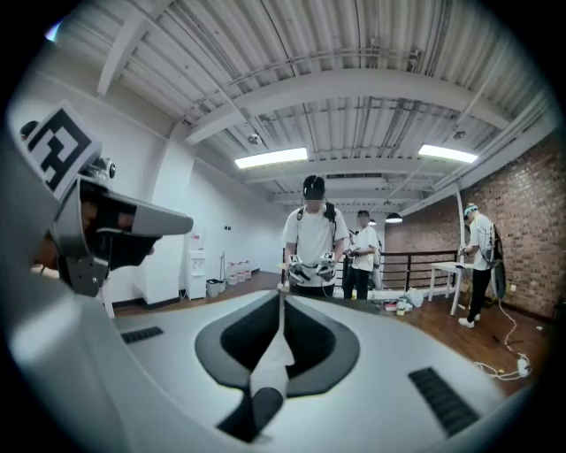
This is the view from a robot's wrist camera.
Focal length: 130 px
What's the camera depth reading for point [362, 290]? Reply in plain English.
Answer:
It's 1.57 m away.
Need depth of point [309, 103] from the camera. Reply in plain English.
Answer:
Approximately 1.43 m.
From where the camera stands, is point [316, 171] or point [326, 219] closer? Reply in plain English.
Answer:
Point [326, 219].
